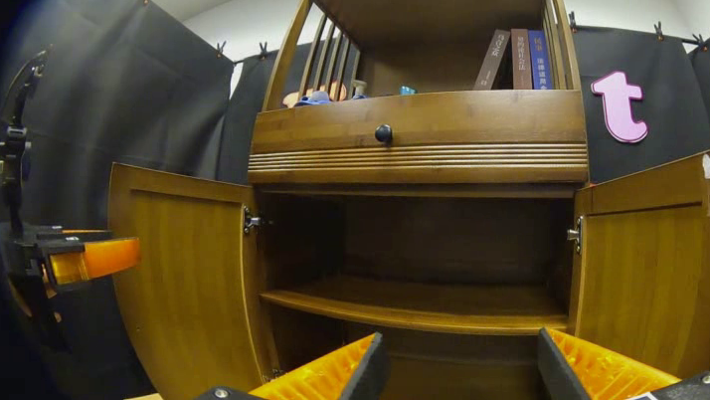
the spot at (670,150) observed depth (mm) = 588
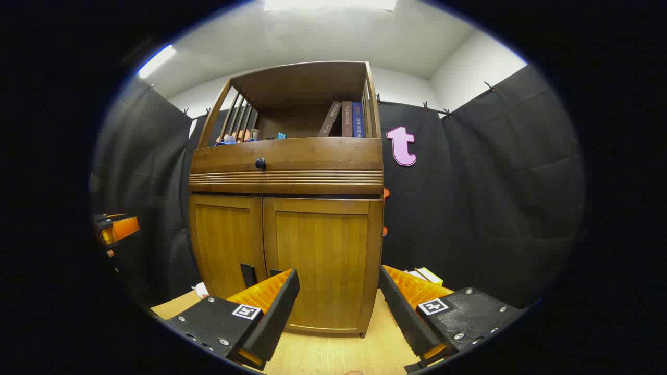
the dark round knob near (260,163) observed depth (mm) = 348
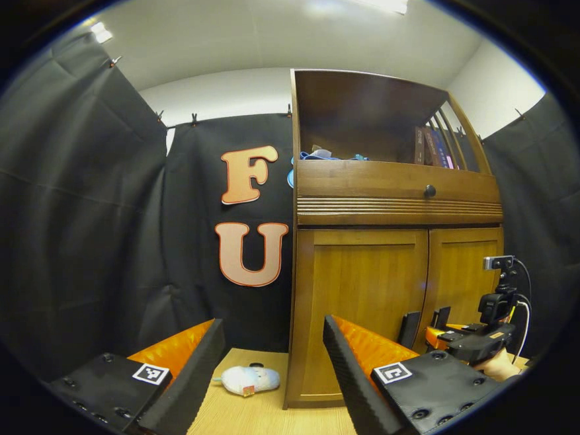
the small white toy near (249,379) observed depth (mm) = 462
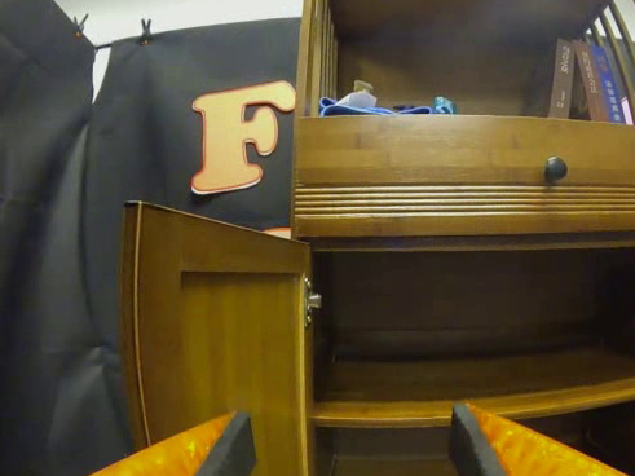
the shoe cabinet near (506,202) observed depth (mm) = 415
